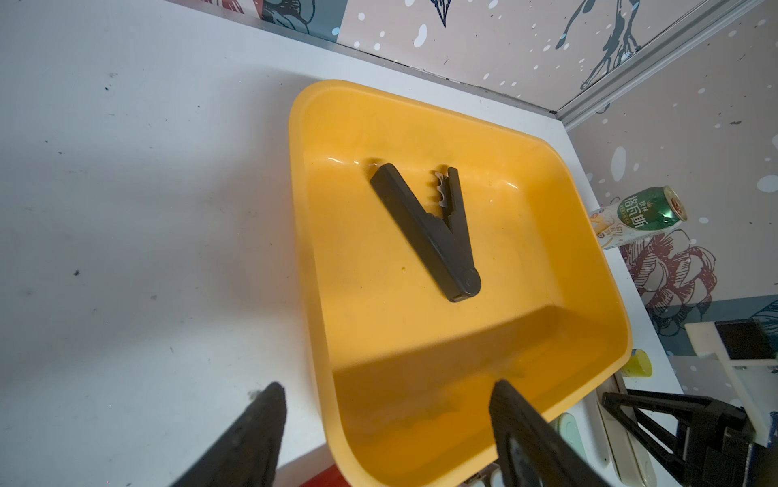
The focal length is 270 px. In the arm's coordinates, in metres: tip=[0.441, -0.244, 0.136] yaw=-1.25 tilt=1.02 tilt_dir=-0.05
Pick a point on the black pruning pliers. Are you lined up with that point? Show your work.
Black pruning pliers: pixel (439, 237)
Spot straight below the gripper: (300, 386)
Gap right in the image: about 0.102 m
Gap up in the image: about 0.115 m
Image right, in the arm's axes = (cos(yaw), sin(yaw)) = (cos(-1.25), sin(-1.25)) = (0.315, -0.949)
Image up, in the arm's axes = (-sin(yaw), cos(yaw)) = (0.949, 0.315)
Move = gap right * image right + gap up * image up = 0.102 * (0.315, -0.949) + 0.115 * (0.949, 0.315) = (0.141, -0.061) m
Goal = tip + move = (0.441, -0.244) + (0.141, -0.061) = (0.582, -0.305) m
Length of the move = sqrt(0.141^2 + (-0.061)^2) = 0.154 m
Lined up (within 0.02 m)? 0.154 >= 0.02, so no
